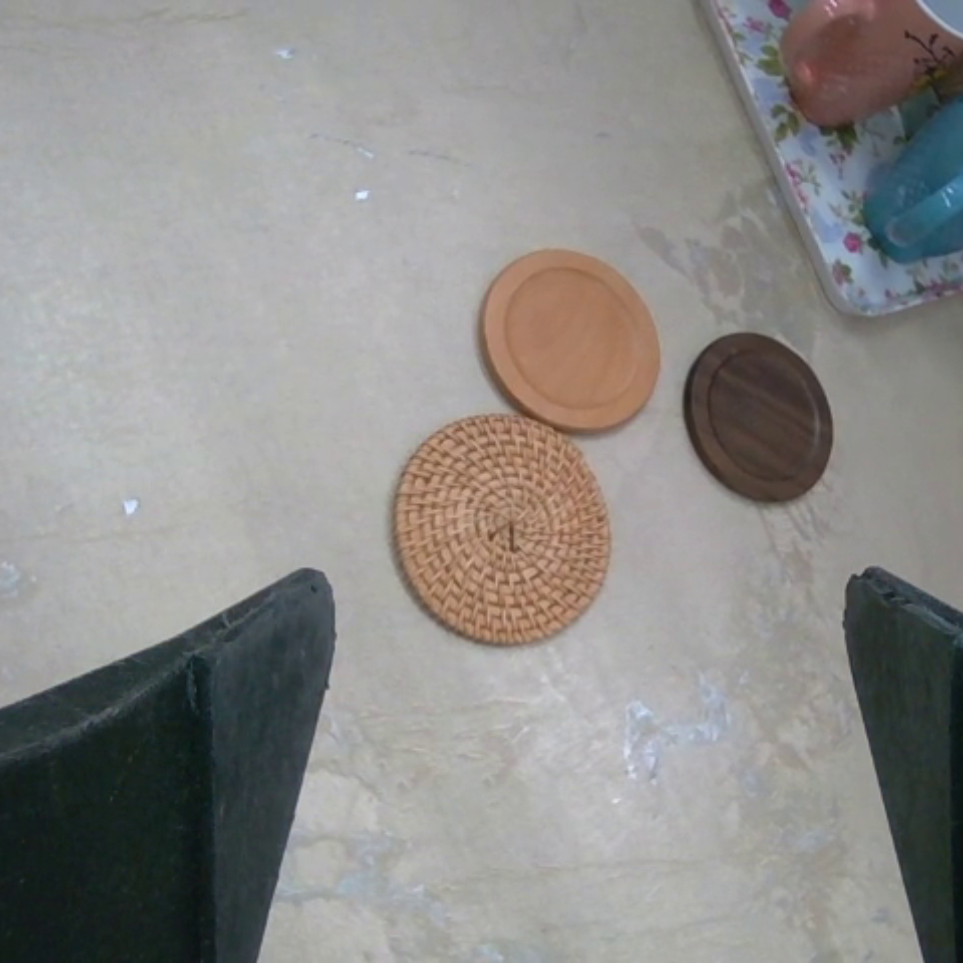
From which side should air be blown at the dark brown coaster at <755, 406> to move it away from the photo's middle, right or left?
left
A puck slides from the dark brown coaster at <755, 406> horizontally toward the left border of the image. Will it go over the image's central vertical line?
yes
